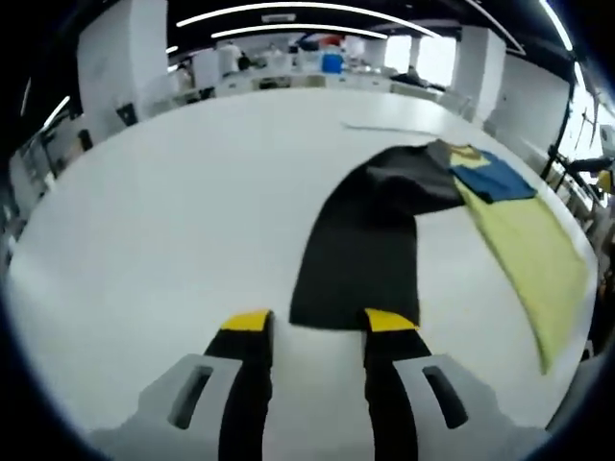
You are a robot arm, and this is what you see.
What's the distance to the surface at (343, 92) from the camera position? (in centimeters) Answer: 69
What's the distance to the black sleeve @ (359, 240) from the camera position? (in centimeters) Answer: 17
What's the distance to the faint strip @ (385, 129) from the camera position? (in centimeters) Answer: 38
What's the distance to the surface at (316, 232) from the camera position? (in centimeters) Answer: 17
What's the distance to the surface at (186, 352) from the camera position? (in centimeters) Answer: 9
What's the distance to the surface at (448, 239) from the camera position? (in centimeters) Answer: 17
